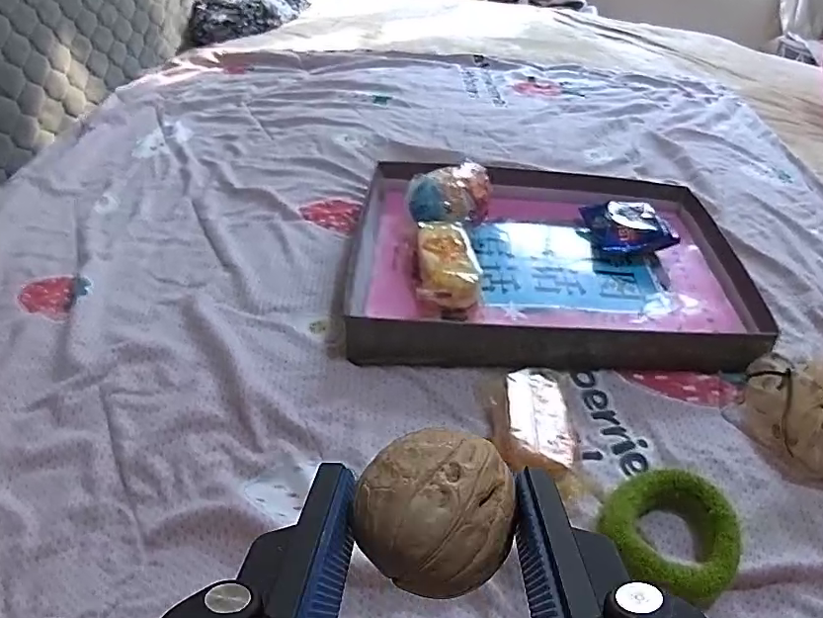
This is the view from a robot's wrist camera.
I'm curious how wide the walnut is. Measure in centimeters. Use a full sentence.
=> The width of the walnut is 2.9 centimetres.
Estimate depth: the walnut. Measure in centimeters. Use a full sentence.
=> Looking through the camera, the walnut is about 10.3 centimetres away.
Estimate depth: the bedspread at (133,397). Measure in centimeters. Use a full sentence.
=> The distance from the camera to the bedspread is 33.3 centimetres.
